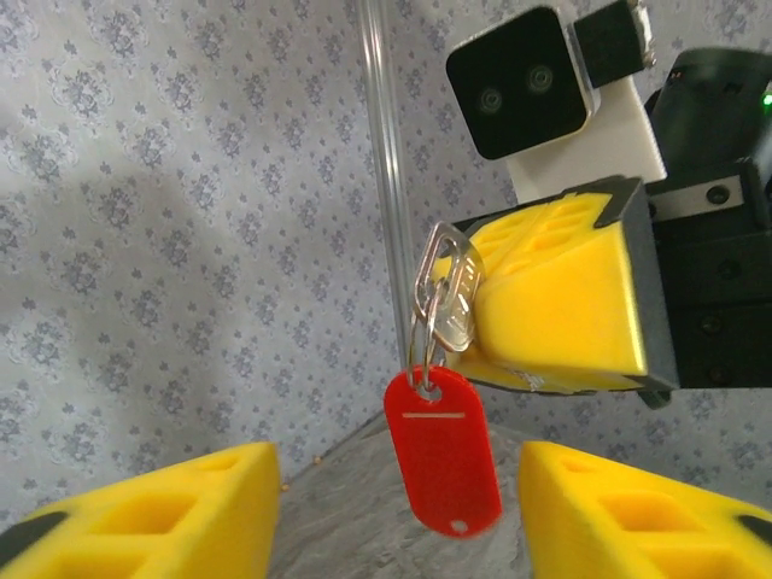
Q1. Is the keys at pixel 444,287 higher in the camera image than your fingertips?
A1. yes

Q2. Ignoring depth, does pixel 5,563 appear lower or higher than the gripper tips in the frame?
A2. lower

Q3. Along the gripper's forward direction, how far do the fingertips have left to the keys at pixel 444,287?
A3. roughly 0.6 inches

